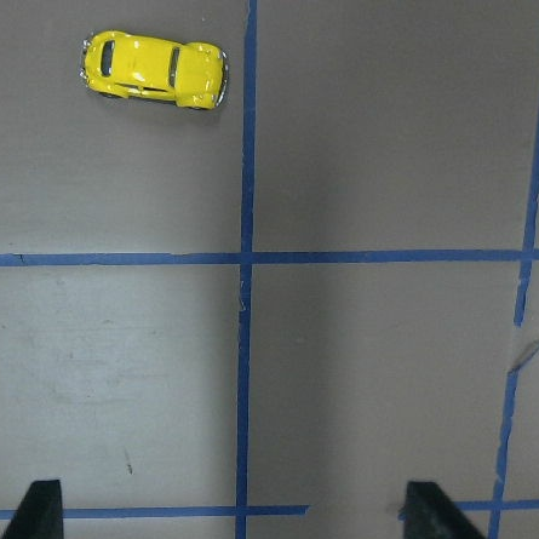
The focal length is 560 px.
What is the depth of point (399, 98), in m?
0.45
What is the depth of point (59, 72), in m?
0.44
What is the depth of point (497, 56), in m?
0.44
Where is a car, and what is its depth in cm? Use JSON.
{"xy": [125, 66], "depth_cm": 42.2}
